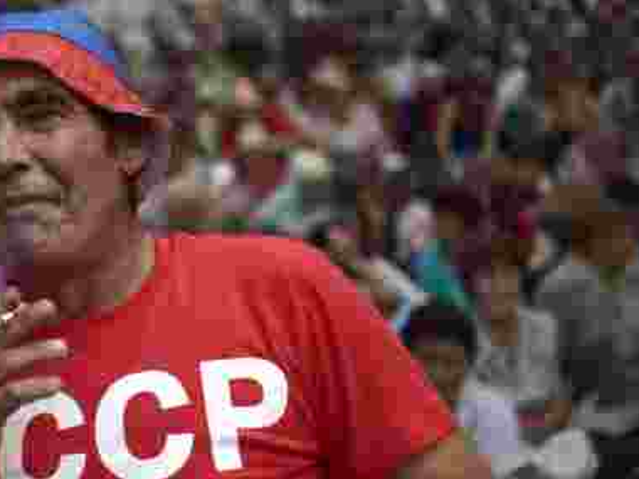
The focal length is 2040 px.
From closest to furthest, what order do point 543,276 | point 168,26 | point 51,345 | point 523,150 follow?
point 51,345, point 543,276, point 523,150, point 168,26

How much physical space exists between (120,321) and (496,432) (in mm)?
4879

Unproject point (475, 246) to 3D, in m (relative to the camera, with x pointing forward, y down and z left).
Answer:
(9.19, 0.03, -0.69)

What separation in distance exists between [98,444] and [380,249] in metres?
9.10

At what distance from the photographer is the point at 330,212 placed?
1111 cm

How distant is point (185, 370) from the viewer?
196cm

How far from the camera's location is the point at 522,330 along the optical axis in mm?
8257

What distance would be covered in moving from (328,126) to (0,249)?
12508mm

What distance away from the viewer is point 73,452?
1.92m

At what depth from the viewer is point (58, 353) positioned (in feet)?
5.79

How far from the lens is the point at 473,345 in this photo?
7.00 meters

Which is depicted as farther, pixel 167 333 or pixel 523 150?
pixel 523 150

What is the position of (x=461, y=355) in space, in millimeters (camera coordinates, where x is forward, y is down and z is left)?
(6781, 381, -464)

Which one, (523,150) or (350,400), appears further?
(523,150)

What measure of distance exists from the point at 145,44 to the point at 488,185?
10.4m

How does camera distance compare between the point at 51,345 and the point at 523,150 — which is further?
the point at 523,150

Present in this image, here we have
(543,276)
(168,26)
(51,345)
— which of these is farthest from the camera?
(168,26)

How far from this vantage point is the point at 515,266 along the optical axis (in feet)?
28.6

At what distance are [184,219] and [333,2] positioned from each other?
18.5 m

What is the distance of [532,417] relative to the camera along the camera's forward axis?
802 centimetres

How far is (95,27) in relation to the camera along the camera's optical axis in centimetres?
216

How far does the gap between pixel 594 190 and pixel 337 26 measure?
1392cm

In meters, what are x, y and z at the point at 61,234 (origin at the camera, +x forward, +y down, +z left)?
(1.98, -0.01, 0.25)
